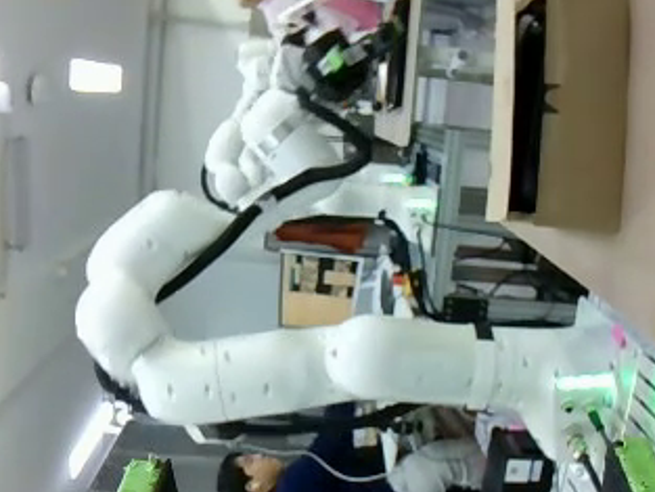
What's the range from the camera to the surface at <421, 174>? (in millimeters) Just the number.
2806
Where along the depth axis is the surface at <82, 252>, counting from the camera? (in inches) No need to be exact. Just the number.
179
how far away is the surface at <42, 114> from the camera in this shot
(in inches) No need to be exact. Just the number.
150
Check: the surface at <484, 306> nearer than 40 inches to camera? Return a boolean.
false
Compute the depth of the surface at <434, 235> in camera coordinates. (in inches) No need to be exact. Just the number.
95
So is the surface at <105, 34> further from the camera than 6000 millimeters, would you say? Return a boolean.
false
